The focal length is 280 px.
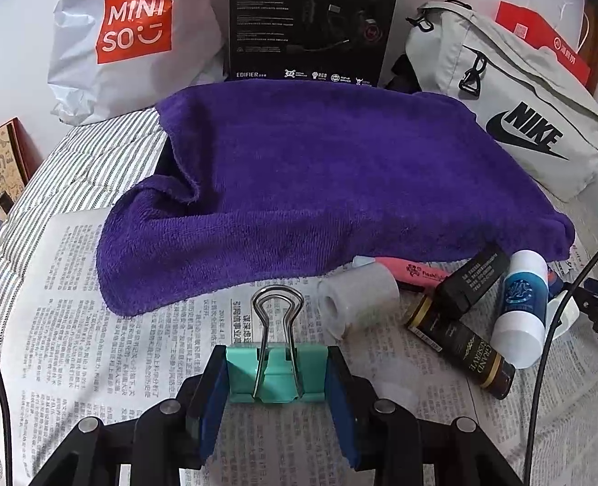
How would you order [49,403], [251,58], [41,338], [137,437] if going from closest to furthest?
1. [137,437]
2. [49,403]
3. [41,338]
4. [251,58]

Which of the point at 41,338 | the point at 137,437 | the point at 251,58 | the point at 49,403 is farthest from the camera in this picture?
the point at 251,58

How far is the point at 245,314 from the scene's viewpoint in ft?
0.438

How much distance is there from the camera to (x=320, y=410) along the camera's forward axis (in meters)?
0.106

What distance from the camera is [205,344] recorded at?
12.1cm

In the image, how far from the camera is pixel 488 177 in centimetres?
25.2

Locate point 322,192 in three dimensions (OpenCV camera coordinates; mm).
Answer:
(16, -35, 191)

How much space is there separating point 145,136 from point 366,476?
32.6 centimetres

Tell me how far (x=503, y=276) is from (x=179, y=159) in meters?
0.243

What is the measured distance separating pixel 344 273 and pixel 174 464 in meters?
0.102

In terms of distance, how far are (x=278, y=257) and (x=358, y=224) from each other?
0.139 ft

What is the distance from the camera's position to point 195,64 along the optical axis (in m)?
0.280

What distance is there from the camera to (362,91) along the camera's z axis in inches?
10.83

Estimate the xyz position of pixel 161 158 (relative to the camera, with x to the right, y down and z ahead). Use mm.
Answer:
(-85, -56, 156)

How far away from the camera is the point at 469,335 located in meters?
0.126

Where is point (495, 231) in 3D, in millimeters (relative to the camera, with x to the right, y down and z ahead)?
(131, -12, 153)

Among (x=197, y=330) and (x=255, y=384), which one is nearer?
(x=255, y=384)

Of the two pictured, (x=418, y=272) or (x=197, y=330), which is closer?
(x=197, y=330)

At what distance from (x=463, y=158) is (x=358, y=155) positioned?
0.139 m

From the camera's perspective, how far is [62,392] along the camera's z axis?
88 mm

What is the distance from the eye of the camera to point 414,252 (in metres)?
0.155

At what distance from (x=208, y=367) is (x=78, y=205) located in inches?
7.39

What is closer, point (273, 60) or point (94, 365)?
point (94, 365)
